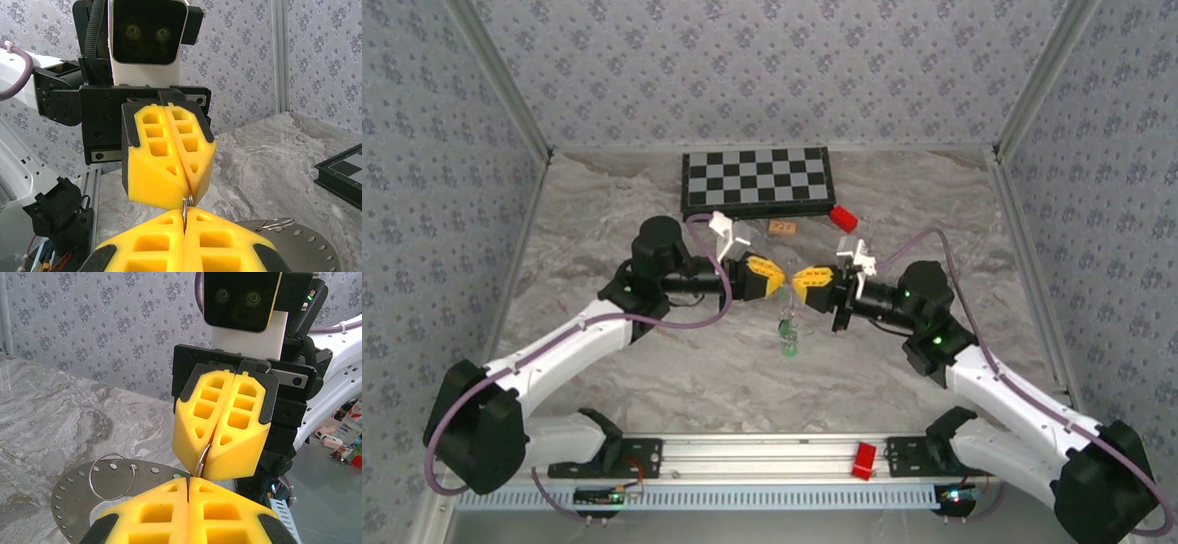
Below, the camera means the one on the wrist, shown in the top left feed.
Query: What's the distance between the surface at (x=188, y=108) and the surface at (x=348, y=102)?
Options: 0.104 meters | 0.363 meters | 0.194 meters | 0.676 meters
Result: 0.676 meters
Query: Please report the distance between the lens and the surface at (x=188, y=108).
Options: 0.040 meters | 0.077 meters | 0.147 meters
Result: 0.147 meters
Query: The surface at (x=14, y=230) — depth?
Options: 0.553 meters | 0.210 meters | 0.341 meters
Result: 0.553 meters
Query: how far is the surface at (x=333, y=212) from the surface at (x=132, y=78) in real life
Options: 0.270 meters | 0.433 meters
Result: 0.433 meters
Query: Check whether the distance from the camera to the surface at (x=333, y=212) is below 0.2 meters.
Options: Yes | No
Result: No
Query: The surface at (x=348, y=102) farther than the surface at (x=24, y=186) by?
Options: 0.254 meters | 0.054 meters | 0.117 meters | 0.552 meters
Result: 0.254 meters
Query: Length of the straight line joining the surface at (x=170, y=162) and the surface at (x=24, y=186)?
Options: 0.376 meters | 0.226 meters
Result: 0.376 meters
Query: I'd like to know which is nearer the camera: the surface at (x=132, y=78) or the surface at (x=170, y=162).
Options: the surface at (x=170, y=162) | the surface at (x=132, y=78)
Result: the surface at (x=170, y=162)
